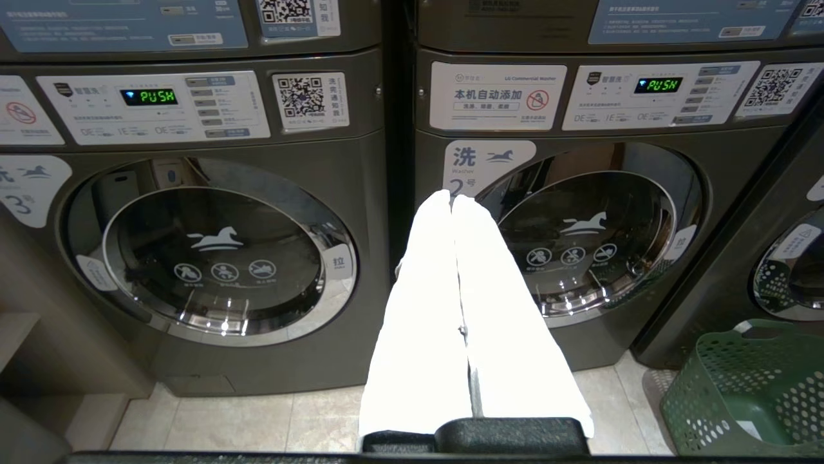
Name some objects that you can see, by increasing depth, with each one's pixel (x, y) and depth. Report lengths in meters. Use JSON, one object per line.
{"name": "gray washing machine", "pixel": [31, 31], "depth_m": 0.504}
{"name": "gray washing machine", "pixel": [606, 142], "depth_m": 0.695}
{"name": "gray washing machine", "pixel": [228, 219], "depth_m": 0.773}
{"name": "gray washing machine", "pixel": [767, 261], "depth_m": 0.951}
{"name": "green plastic basket", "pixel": [759, 390], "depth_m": 1.234}

